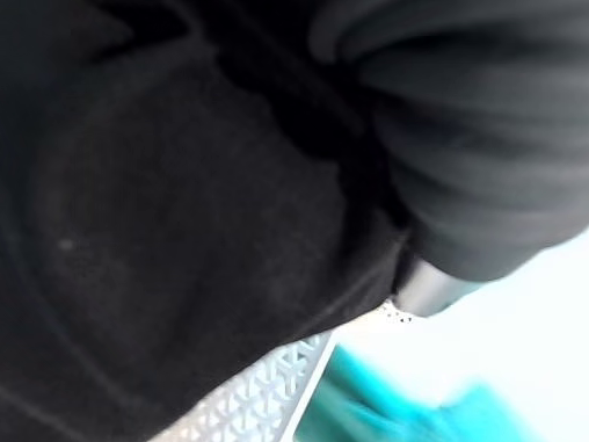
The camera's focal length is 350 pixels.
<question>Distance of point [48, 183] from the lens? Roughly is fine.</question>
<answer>8 cm</answer>
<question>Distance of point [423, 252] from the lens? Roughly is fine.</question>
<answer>7 cm</answer>
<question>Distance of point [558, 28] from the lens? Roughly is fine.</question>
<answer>4 cm</answer>
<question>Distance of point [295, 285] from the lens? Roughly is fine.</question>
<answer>7 cm</answer>
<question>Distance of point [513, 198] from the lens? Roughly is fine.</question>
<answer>6 cm</answer>
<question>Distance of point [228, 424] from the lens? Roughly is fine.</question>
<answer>12 cm</answer>
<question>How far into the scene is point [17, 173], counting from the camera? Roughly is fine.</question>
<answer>8 cm</answer>
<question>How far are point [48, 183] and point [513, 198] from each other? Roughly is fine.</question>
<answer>9 cm</answer>
